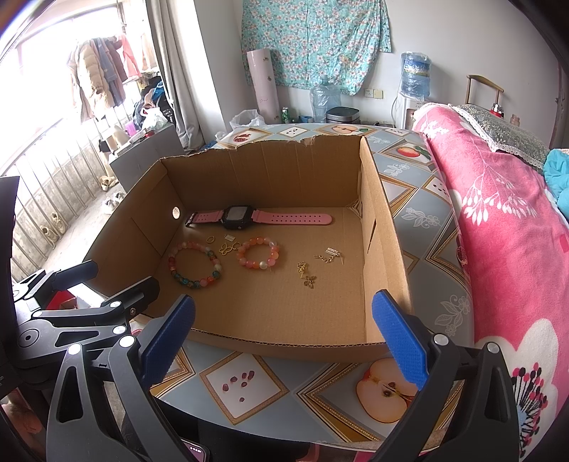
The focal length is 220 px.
Checking: how far is the surface at (248,105) from my camera right now?
Around 1.89 m
Checking: how far is the surface at (432,135) from my camera right now?
Around 0.48 m
Checking: how far is the surface at (135,138) from my camera right now?
Around 1.22 m
Checking: how far is the surface at (174,207) from my camera right now?
Around 0.34 m
Checking: how far is the surface at (134,89) from my camera right now?
Around 1.70 m
Checking: how far is the surface at (171,333) from my camera right now?
Around 0.08 m
